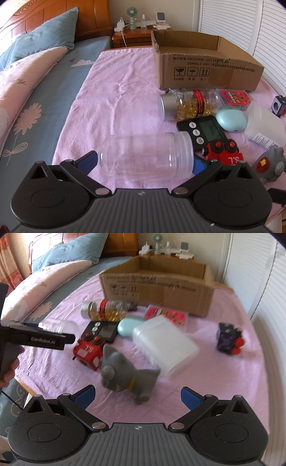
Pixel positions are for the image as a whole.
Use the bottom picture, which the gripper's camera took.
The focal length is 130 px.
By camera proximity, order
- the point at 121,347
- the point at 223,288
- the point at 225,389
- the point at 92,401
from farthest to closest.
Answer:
the point at 223,288
the point at 121,347
the point at 225,389
the point at 92,401

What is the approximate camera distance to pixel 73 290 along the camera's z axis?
586mm

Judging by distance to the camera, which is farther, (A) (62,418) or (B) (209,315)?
(B) (209,315)

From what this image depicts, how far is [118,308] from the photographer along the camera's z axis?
237 millimetres

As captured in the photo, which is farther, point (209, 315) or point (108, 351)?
point (209, 315)

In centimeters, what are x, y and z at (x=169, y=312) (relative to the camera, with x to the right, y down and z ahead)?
(6.2, -9.1, 26.1)

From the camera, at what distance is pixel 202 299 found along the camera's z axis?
0.220 meters

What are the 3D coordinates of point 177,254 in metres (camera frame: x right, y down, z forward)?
(0.310, -0.810, 0.811)

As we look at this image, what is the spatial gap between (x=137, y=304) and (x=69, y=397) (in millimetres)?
257

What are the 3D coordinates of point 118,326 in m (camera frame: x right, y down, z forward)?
(-0.036, -0.053, 0.234)

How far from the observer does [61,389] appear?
18.1 cm

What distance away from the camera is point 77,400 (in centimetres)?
9.2

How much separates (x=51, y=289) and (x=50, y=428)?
2.700 ft

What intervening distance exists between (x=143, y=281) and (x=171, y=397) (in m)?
0.218

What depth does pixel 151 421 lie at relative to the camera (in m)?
0.151

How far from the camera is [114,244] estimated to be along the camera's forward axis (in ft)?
2.880

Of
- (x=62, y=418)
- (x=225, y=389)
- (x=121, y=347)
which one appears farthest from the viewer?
(x=121, y=347)

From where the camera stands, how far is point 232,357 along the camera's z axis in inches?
7.76

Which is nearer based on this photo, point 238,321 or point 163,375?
point 163,375

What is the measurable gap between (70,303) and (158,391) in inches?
13.94

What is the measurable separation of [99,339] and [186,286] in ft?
0.601

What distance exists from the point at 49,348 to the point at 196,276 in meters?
0.475

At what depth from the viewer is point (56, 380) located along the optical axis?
19.1cm
